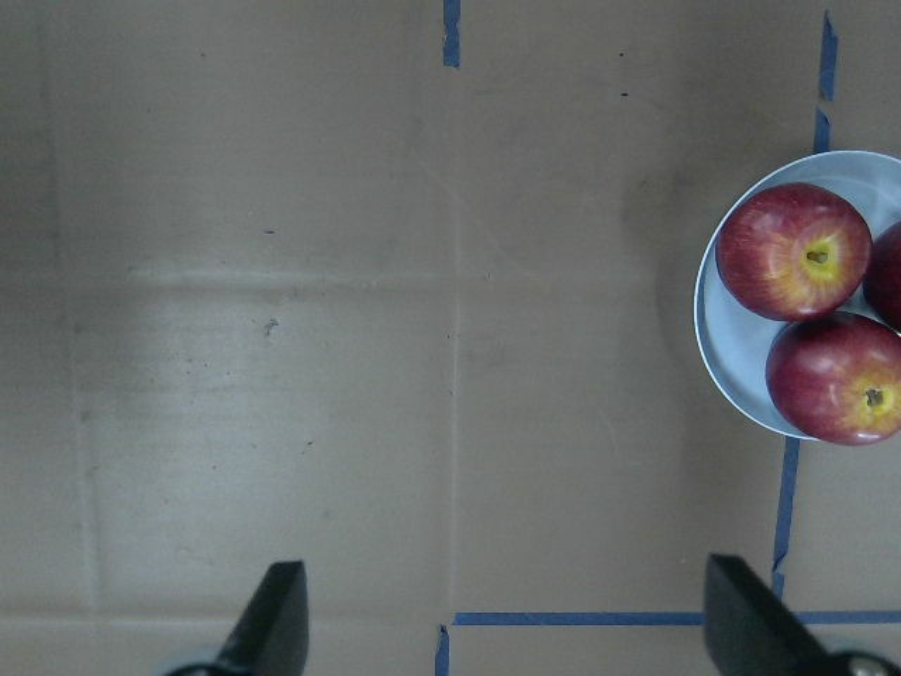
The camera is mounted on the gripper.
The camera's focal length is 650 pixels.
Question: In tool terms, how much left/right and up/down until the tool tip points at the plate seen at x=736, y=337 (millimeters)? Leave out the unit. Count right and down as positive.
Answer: (+170, -34)

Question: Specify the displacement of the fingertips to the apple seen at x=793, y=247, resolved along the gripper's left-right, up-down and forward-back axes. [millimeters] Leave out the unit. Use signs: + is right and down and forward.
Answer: (+171, -90, +200)

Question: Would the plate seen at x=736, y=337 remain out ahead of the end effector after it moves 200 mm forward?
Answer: yep

